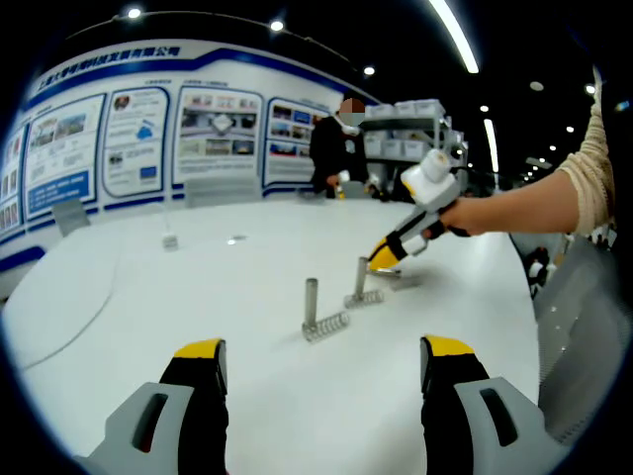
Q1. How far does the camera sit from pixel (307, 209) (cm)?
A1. Looks like 93.2 cm.

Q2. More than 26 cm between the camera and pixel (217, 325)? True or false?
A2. False

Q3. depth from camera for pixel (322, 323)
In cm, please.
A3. It's roughly 21.5 cm from the lens.

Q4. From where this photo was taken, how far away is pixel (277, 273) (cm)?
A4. Maybe 32.2 cm.

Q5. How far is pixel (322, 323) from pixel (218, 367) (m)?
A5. That's roughly 0.154 m.

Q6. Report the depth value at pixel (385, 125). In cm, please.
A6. About 240.4 cm.

